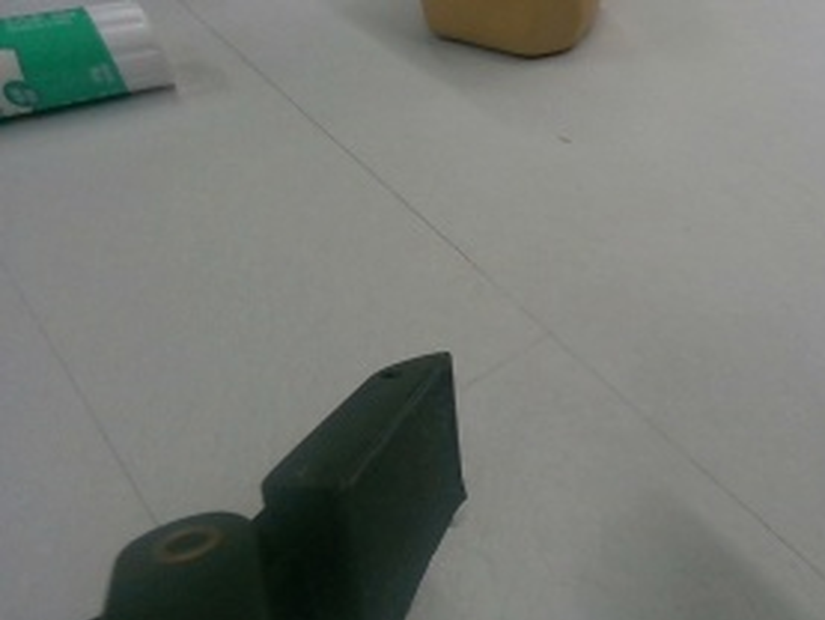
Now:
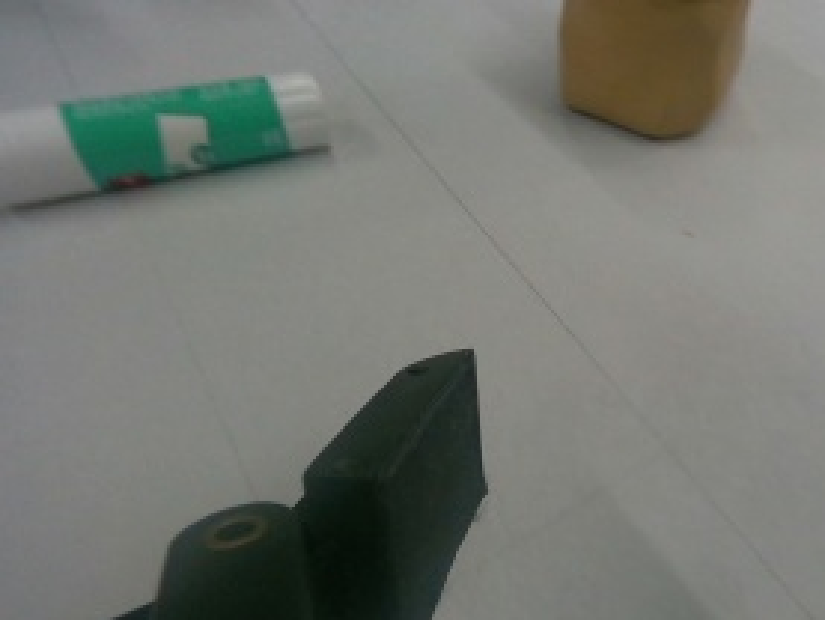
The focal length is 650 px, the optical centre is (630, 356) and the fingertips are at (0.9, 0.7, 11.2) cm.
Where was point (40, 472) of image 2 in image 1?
out of view
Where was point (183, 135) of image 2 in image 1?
out of view
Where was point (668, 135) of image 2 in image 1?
[541, 53]
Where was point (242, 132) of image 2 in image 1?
[65, 68]
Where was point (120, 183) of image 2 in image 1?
out of view
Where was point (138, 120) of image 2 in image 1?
out of view
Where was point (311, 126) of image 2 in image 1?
[145, 58]
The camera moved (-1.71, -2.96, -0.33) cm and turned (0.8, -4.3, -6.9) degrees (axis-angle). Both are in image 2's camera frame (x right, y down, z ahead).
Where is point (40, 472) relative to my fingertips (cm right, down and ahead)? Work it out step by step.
Match in image 1: out of view, so can't triangulate
Depth ≈ 15.0 cm
Right of the camera ≈ -13.8 cm
Down from the camera ≈ 2.7 cm
Offset = (right, down, depth) - fingertips = (-13.8, 2.7, 15.0) - (0.9, 0.7, 11.2) = (-14.7, 2.0, 3.8) cm
Is that point where the fingertips would close? no
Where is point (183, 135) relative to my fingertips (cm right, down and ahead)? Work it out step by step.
Match in image 1: out of view, so can't triangulate
Depth ≈ 20.0 cm
Right of the camera ≈ -13.9 cm
Down from the camera ≈ -6.9 cm
Offset = (right, down, depth) - fingertips = (-13.9, -6.9, 20.0) - (0.9, 0.7, 11.2) = (-14.8, -7.6, 8.8) cm
Is that point where the fingertips would close? no
